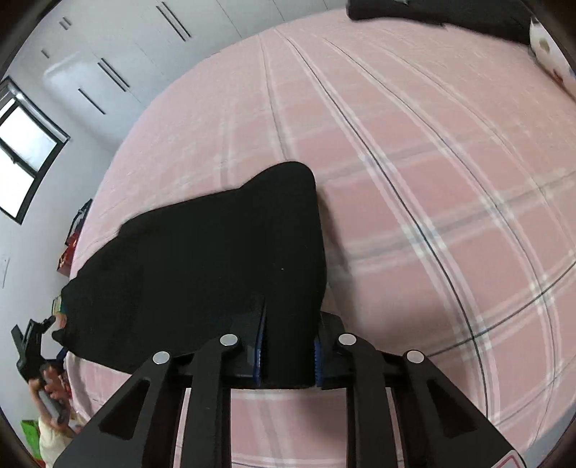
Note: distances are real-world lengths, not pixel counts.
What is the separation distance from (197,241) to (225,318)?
0.093m

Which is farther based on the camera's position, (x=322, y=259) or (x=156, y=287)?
(x=156, y=287)

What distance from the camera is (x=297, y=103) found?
0.900ft

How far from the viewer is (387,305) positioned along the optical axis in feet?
0.459

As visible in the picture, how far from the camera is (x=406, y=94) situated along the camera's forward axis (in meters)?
0.212

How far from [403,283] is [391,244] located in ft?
0.103

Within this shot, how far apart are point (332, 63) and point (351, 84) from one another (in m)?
0.107

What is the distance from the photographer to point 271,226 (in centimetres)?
17.5

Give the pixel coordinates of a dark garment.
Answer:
[432,14]

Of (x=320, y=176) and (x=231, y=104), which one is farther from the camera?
(x=231, y=104)

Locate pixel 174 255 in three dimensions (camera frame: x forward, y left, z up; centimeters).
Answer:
(22.2, 12.9, -1.7)

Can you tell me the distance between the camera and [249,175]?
243mm

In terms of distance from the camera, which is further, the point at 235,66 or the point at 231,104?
the point at 235,66

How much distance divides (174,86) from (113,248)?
925 mm

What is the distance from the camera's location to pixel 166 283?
0.211 meters

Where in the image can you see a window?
(25, 151)

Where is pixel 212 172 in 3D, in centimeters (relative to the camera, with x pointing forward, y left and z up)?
(27.4, 10.3, 9.1)

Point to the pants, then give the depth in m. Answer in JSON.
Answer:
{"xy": [202, 259], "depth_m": 0.205}

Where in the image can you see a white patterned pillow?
[547, 47]

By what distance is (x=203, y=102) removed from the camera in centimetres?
43.1

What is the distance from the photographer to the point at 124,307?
223mm
